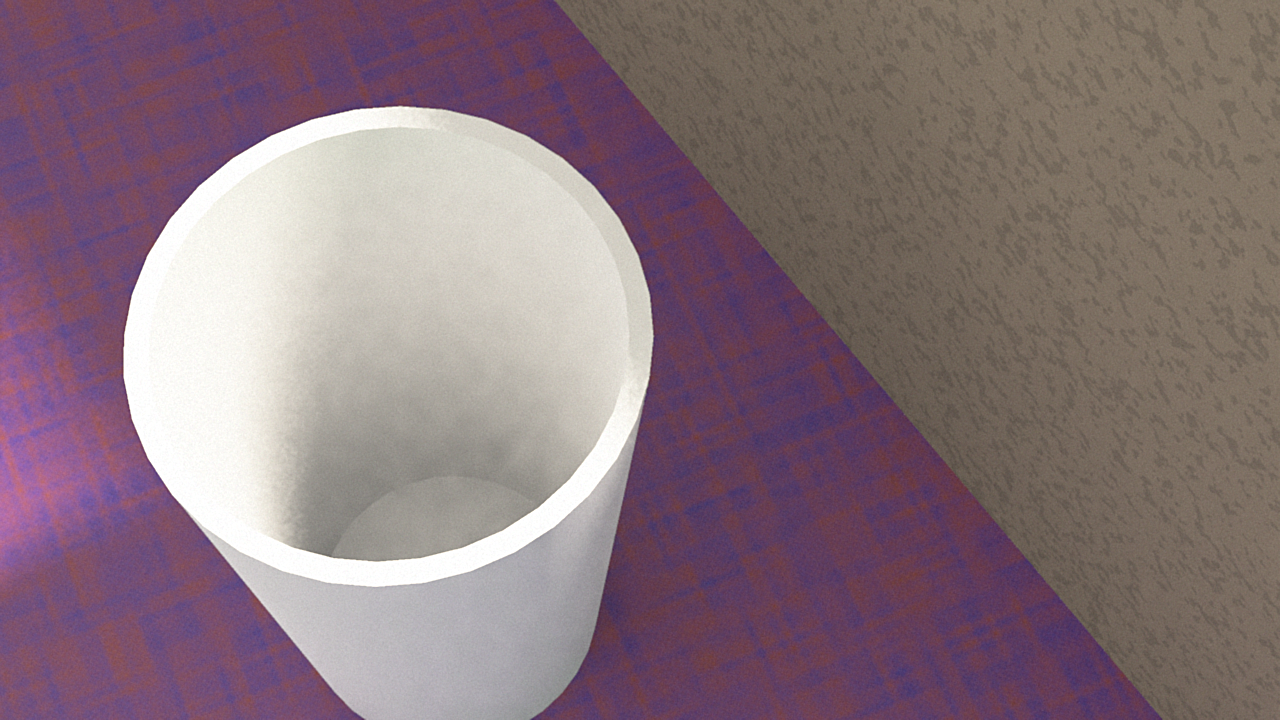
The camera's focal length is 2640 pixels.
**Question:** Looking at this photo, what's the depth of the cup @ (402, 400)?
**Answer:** Roughly 403 mm from the viewpoint.

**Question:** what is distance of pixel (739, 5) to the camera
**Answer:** Close to 392 mm.

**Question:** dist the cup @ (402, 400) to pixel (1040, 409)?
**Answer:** Around 97 mm.

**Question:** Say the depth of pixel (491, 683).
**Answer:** About 377 mm from the camera.

